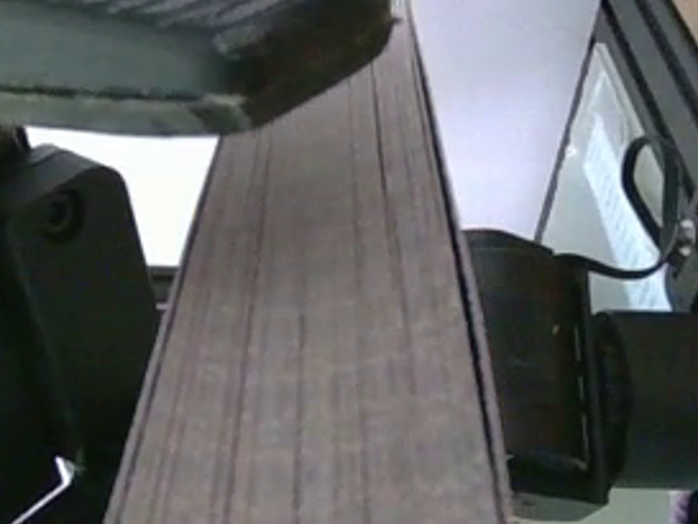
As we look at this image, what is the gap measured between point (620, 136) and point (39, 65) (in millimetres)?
505

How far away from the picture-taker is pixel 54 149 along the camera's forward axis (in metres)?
0.14

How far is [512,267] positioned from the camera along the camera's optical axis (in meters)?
0.33

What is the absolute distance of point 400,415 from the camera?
53mm

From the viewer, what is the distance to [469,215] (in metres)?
0.71

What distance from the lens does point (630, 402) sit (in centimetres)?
32.9

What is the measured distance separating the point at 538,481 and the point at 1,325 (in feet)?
0.69

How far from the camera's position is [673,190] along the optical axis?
0.45m

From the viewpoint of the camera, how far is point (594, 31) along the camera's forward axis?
598mm

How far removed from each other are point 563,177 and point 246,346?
0.61 m

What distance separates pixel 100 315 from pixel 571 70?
522 mm

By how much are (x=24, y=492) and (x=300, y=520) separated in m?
0.12

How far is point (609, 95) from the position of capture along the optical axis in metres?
0.55

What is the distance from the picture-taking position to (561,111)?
64.7 centimetres

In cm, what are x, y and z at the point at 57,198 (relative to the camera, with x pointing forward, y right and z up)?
(13.8, -4.1, 0.9)

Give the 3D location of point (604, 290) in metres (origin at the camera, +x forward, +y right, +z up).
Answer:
(0.523, 0.133, -0.014)

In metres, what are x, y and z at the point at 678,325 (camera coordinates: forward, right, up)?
(0.345, 0.113, -0.022)

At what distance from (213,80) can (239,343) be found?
0.051 ft
